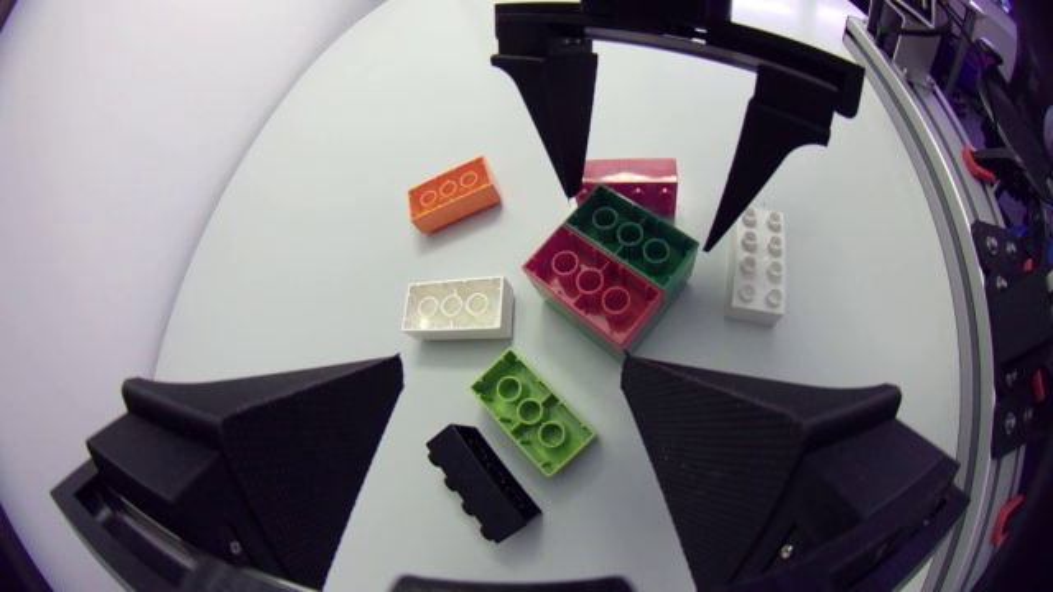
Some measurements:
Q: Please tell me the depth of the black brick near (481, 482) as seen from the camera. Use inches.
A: 6.0 inches.
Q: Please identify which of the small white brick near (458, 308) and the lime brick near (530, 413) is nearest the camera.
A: The lime brick.
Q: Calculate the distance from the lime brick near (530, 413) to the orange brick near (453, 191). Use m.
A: 0.155 metres.
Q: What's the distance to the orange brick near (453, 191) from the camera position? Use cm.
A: 25.4 centimetres.
